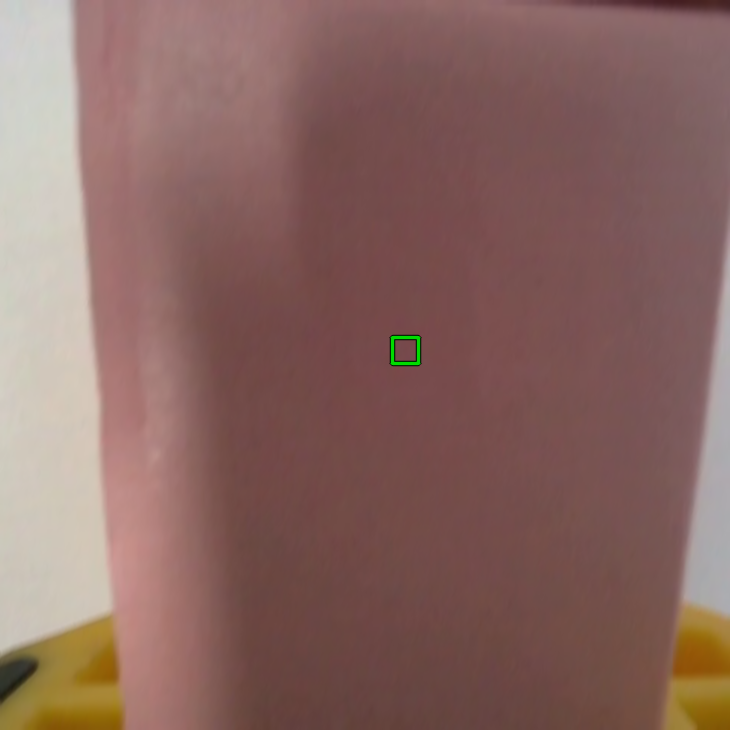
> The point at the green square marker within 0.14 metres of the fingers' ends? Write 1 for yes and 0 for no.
1
